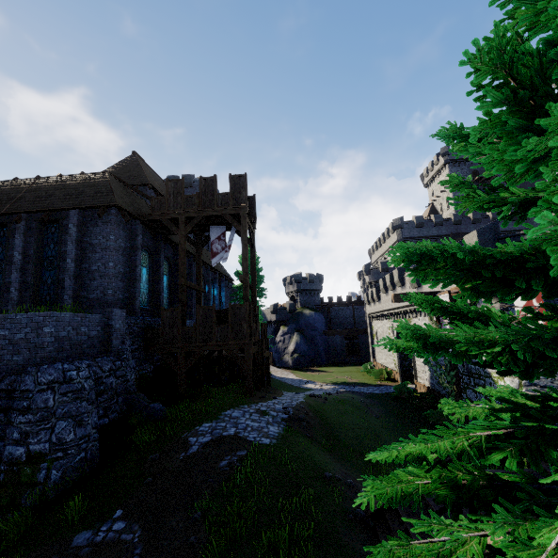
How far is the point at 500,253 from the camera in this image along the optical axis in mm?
2389

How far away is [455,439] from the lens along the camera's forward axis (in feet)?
8.25

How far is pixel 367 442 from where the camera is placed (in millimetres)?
15304

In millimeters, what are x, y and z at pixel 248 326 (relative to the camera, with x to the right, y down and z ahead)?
(-1688, 2769, 17413)

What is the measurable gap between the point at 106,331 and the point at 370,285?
47487 millimetres

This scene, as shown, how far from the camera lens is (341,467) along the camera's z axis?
11.4 meters

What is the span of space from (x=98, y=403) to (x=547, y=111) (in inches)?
590

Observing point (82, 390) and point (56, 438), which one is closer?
point (56, 438)

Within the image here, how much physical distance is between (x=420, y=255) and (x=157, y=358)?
759 inches

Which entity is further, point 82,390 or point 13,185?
point 13,185

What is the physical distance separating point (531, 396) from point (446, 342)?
3.90 feet

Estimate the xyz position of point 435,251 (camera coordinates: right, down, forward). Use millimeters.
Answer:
(1276, -221, 2414)

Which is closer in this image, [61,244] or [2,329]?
[2,329]

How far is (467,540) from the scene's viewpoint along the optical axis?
6.29 feet

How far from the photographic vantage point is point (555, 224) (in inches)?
71.8

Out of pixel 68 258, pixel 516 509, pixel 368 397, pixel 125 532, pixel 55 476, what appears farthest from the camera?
pixel 368 397

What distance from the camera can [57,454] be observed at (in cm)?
983

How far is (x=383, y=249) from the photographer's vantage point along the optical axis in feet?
192

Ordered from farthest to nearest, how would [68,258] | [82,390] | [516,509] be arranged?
[68,258], [82,390], [516,509]

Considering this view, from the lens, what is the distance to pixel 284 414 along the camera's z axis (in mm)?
13959

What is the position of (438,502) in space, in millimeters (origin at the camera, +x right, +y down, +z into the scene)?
(1368, 1898, 2530)

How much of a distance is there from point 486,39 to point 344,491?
36.5 ft

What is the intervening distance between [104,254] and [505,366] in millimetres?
18340
